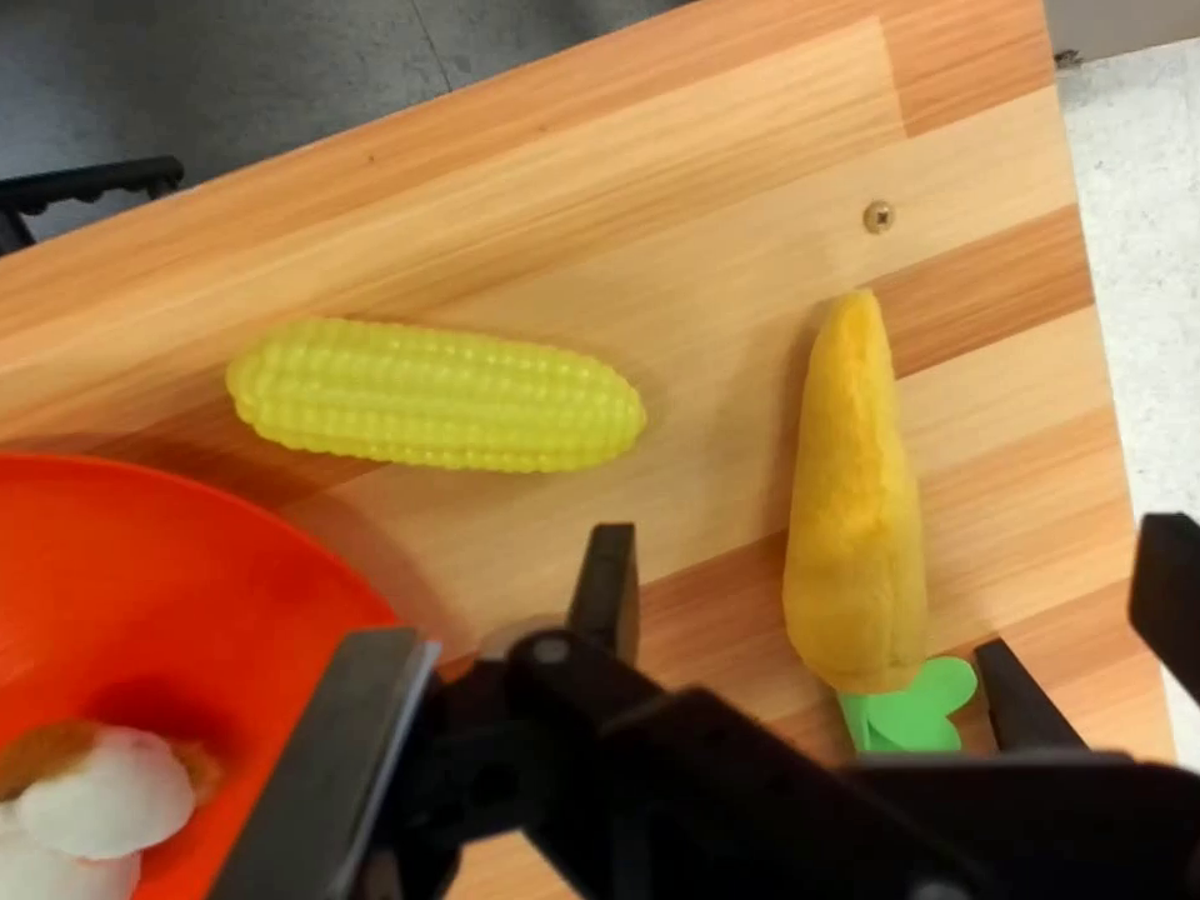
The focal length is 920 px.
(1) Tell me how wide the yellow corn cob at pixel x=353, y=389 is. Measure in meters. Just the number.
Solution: 0.031
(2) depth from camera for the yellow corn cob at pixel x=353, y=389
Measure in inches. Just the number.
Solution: 7.8
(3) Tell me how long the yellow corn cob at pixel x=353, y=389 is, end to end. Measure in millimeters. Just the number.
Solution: 92
